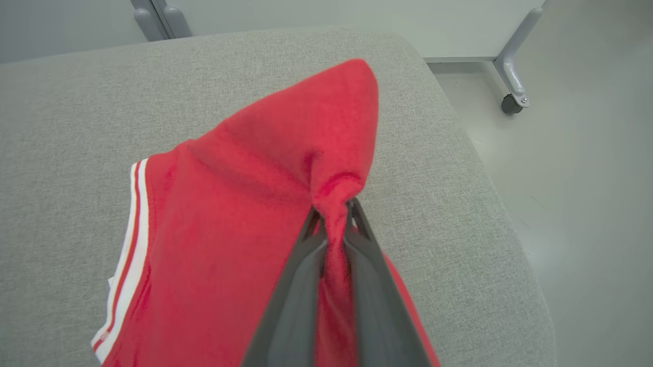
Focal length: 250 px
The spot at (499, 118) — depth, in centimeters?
78.7 centimeters, roughly.
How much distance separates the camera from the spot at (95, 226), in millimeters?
The camera is 204 millimeters from the spot at (95, 226).
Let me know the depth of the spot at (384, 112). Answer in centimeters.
That's 29.0 centimeters.
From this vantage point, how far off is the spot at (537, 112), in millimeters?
Looks like 808 millimeters.
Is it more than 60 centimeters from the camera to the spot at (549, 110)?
yes
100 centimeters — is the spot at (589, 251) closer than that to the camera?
yes
